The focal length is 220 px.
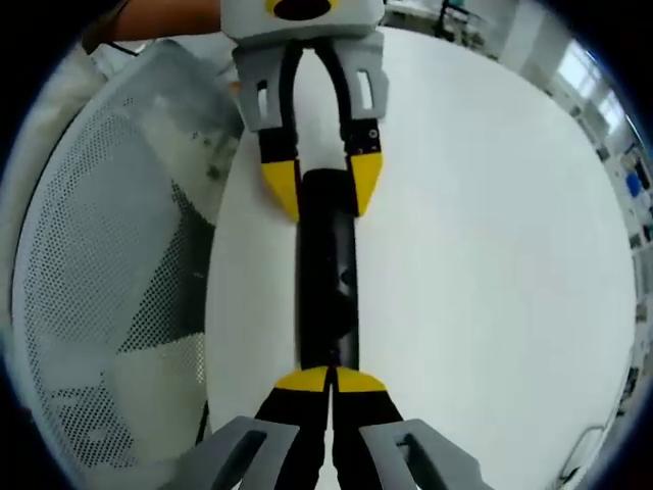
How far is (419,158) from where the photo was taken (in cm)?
17.4

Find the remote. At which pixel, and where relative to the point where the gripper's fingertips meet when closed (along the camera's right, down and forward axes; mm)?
(327,276), offset (-12, -46, 11)

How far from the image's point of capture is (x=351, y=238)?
0.488 ft

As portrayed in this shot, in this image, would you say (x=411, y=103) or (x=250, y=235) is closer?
(x=250, y=235)

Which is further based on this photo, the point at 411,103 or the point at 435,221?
the point at 411,103

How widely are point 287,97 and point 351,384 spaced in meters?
0.166

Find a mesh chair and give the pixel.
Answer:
(112,254)

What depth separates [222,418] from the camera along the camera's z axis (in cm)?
12.5

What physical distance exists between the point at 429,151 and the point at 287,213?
0.150 metres

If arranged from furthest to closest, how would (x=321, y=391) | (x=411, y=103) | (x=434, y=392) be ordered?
(x=411, y=103) → (x=434, y=392) → (x=321, y=391)

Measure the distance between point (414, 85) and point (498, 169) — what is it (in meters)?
0.165

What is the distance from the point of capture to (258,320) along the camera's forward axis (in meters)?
0.145

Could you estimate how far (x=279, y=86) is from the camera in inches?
3.90

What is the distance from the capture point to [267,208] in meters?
0.165

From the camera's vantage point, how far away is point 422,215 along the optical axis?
0.160 metres

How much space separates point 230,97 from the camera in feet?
0.595

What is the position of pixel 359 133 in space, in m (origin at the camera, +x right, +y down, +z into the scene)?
(0.020, -0.080, 0.117)

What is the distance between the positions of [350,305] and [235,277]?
0.088m

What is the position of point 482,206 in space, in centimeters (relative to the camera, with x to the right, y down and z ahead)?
(14.5, -5.1, 16.1)
